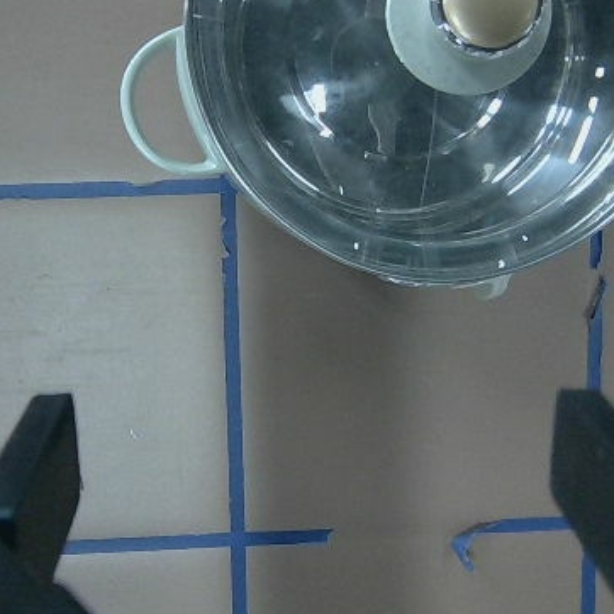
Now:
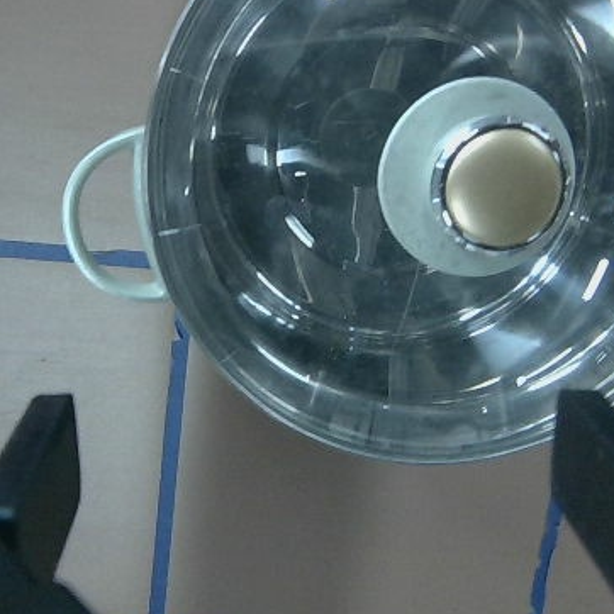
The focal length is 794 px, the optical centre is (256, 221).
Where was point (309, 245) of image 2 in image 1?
[332, 139]
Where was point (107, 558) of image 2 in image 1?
[186, 471]
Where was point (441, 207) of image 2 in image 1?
[443, 27]
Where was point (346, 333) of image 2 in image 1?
[374, 213]
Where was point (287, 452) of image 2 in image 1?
[338, 349]
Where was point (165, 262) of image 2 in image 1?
[214, 133]
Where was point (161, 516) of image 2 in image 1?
[231, 424]
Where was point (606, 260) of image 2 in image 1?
[595, 99]
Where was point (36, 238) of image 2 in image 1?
[90, 177]
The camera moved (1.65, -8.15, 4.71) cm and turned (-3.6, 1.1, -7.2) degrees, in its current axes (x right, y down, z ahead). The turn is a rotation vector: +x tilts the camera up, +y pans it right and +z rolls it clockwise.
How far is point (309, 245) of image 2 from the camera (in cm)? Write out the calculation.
In image 1: (332, 139)
Lens distortion: small
Corrected for the turn = (332, 139) rotated by (3.6, -1.1, 7.2) degrees = (330, 98)
Disparity in y = 98 - 245 = -147 px
Pixels from centre = 98 - 221 = -123 px
Depth = (focal length × move down - pixels from centre × move ahead) / disparity = (794 × (-8.15) - (-123) × 4.71) / (-147) = (-6471.1 - (-579.33)) / (-147) = -5891.77 / (-147) = 40.1 cm
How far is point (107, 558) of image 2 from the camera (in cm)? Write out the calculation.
In image 1: (186, 471)
Lens distortion: small
Corrected for the turn = (186, 471) rotated by (3.6, -1.1, 7.2) degrees = (145, 406)
Disparity in y = 406 - 558 = -152 px
Pixels from centre = 406 - 221 = 185 px
Depth = (focal length × move down - pixels from centre × move ahead) / disparity = (794 × (-8.15) - 185 × 4.71) / (-152) = (-6471.1 - 871.35) / (-152) = -7342.45 / (-152) = 48.3 cm
